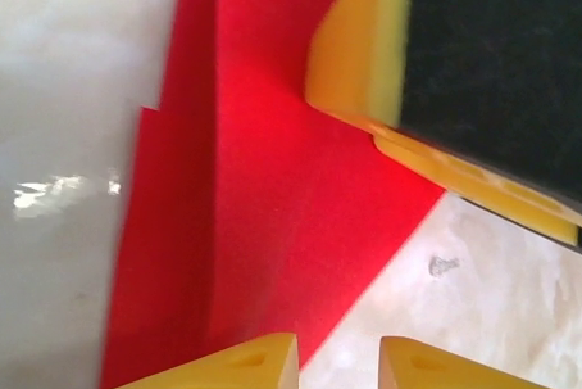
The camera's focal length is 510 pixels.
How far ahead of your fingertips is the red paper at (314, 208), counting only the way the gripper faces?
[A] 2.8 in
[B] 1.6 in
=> B
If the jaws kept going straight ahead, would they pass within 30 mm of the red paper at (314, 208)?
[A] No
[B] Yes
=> B
